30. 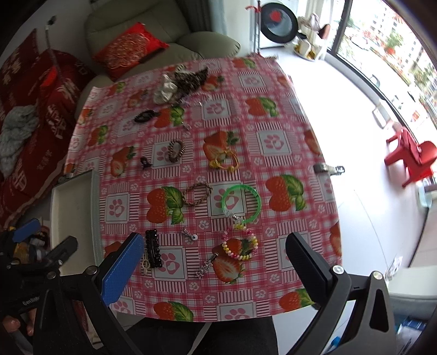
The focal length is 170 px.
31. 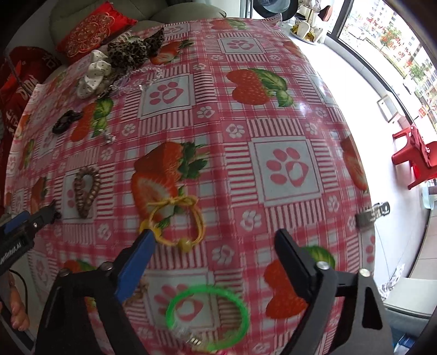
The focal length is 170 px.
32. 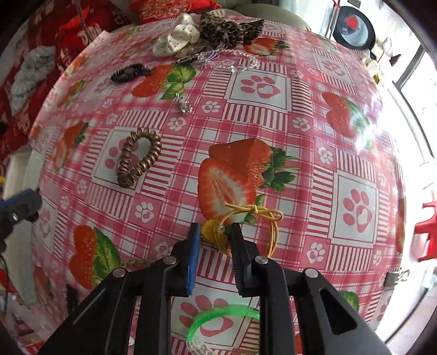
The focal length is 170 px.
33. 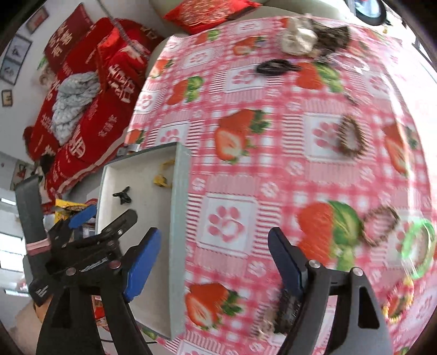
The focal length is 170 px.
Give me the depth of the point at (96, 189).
106.4 cm
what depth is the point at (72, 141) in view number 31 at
18.5 cm
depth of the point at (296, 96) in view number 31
18.6 cm
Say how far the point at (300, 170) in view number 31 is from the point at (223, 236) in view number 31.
10.4 cm
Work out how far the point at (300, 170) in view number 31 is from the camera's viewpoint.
16.1 cm
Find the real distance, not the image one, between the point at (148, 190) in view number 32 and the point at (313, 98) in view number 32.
21.5 cm
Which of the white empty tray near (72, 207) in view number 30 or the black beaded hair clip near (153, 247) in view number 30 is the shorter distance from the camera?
The black beaded hair clip
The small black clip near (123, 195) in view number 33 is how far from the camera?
28.0 cm
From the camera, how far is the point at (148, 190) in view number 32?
14.7 cm
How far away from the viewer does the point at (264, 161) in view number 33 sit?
20.1 cm
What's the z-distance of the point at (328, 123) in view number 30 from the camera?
108.8 cm
